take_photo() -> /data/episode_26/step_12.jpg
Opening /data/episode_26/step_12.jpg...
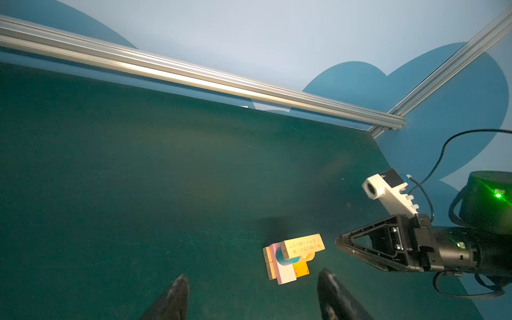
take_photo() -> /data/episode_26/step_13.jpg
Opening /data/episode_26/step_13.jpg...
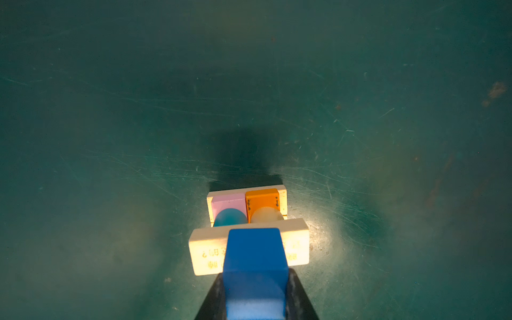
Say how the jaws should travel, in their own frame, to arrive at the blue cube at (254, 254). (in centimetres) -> 0.2 centimetres to the right / 1.3 centimetres up / 0.2 centimetres forward
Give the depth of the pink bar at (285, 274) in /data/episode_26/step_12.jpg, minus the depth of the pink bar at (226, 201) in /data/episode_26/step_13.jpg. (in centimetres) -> 13.5 centimetres
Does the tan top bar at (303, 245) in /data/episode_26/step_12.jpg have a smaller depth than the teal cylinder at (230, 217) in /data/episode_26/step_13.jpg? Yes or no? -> no
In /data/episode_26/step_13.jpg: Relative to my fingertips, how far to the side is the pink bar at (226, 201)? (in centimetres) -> 2.2 centimetres to the left
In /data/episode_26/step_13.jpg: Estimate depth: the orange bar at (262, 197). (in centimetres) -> roughly 15.8 centimetres
